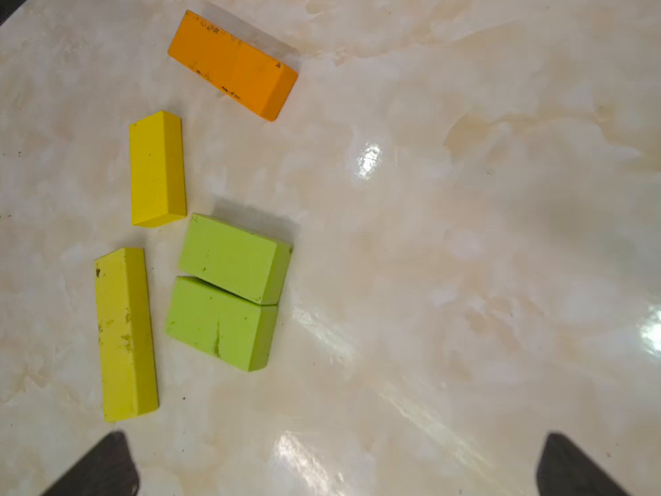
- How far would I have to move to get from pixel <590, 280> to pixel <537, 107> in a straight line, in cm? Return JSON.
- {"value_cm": 6.8}
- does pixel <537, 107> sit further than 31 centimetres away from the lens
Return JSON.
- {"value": false}
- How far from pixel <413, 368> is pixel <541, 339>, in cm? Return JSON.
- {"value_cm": 5.3}
